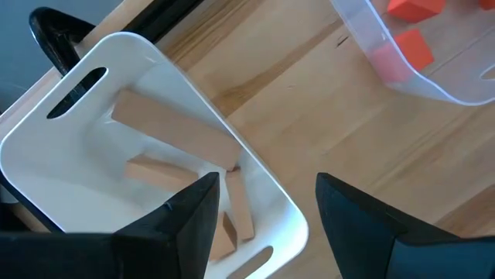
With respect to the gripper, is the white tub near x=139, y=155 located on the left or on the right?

Left.

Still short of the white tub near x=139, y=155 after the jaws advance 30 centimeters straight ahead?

No.

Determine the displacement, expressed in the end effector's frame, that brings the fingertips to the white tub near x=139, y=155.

11.8 centimeters left, then 4.1 centimeters down, then 13.0 centimeters forward.

